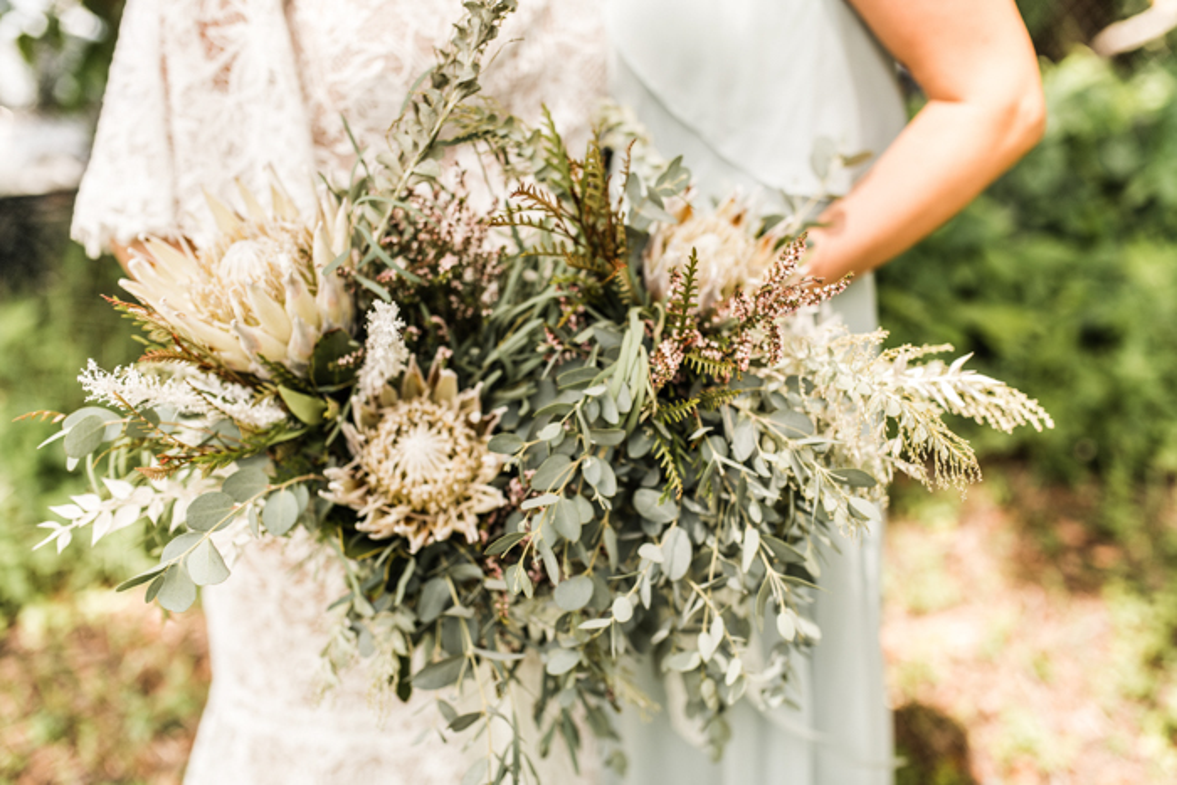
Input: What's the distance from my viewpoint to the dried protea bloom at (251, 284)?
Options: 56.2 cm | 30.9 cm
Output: 56.2 cm
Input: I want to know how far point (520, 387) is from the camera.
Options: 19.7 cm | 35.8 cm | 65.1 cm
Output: 65.1 cm
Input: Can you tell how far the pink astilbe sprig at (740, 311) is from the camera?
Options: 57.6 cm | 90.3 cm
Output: 57.6 cm
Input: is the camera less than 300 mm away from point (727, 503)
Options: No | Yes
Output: No
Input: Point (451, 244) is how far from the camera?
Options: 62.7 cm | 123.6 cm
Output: 62.7 cm
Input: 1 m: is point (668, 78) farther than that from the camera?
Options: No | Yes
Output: No
